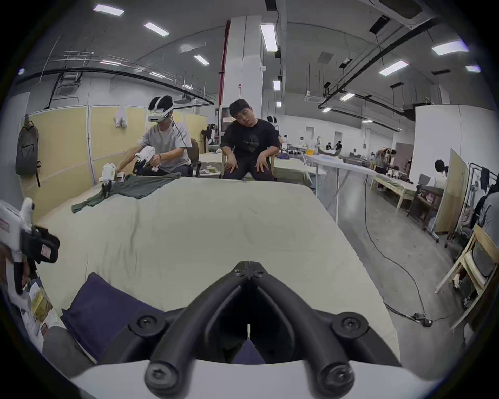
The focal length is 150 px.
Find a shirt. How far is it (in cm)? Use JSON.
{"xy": [248, 141], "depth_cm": 140.8}
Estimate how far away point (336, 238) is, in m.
0.480
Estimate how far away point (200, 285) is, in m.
0.299
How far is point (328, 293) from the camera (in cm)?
27.8
